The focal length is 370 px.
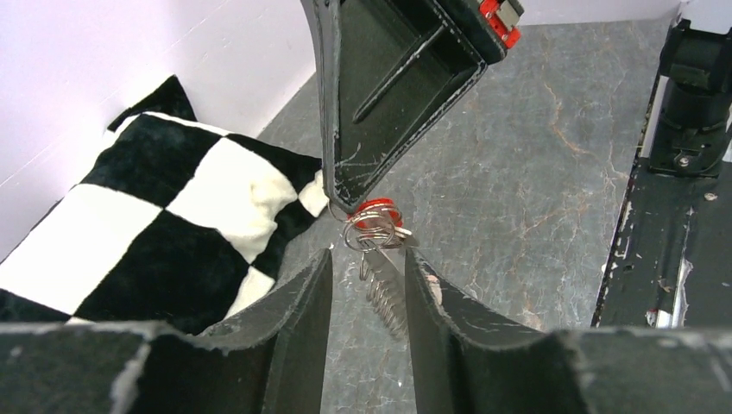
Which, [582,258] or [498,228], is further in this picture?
[498,228]

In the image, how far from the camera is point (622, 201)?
46.0 centimetres

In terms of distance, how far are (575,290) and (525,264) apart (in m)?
0.06

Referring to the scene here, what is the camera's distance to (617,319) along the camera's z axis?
383 mm

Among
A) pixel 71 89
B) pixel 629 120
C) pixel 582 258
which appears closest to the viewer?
pixel 582 258

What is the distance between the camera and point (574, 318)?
397 millimetres

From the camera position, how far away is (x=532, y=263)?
45.0 centimetres

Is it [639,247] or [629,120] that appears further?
[629,120]

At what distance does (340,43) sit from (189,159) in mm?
457

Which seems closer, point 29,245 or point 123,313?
point 123,313

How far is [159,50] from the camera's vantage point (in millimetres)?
666

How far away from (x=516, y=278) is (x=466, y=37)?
366mm

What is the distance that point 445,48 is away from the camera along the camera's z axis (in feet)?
0.48

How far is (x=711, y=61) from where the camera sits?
39.1 cm

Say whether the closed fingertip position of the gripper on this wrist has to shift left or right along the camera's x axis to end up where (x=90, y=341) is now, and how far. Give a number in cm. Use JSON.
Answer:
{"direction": "left", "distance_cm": 2.3}

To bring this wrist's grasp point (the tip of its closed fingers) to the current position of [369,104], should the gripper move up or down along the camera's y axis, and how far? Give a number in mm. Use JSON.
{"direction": "up", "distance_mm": 59}

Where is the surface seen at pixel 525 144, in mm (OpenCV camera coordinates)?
(234, -97, 568)

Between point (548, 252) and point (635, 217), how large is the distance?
109mm

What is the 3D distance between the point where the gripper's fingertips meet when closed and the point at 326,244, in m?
0.43

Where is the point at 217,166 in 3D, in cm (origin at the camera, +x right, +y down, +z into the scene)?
(-21.6, -5.8, 52.2)

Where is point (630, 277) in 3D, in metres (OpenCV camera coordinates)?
(0.282, 0.075, 0.403)

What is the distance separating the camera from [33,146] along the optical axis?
0.56m

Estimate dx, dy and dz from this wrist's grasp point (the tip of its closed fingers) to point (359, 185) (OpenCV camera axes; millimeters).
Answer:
(-3, -28, 4)

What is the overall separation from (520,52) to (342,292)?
56.5 centimetres

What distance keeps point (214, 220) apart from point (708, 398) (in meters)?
0.52

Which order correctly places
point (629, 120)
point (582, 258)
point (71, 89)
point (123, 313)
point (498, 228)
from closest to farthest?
point (123, 313) < point (582, 258) < point (498, 228) < point (629, 120) < point (71, 89)

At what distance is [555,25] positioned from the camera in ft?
2.39
